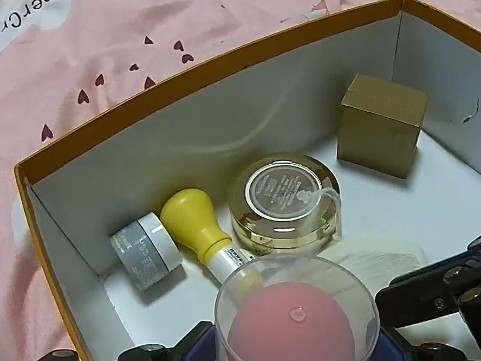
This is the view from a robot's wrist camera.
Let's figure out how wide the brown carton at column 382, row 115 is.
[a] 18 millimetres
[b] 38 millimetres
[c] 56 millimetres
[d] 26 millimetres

[c]

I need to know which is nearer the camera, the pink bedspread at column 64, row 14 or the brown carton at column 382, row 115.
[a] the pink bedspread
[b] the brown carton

[b]

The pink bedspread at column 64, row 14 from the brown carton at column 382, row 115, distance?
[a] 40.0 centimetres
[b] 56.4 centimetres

[a]

